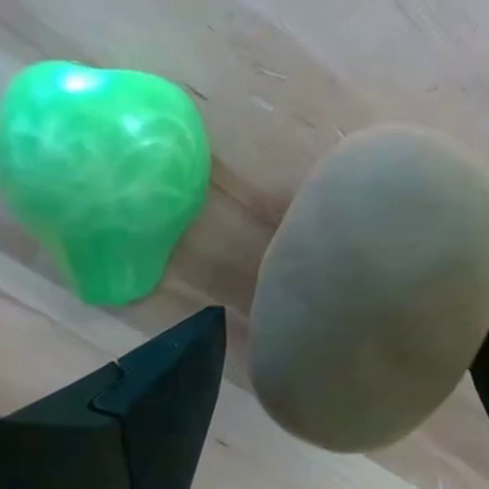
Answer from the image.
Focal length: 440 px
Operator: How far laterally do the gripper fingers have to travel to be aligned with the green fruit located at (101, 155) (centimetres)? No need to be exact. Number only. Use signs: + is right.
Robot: -5
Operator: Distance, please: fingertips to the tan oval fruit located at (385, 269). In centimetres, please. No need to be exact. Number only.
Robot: 3
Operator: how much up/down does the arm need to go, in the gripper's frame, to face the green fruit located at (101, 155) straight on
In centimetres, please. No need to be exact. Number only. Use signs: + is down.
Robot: -4
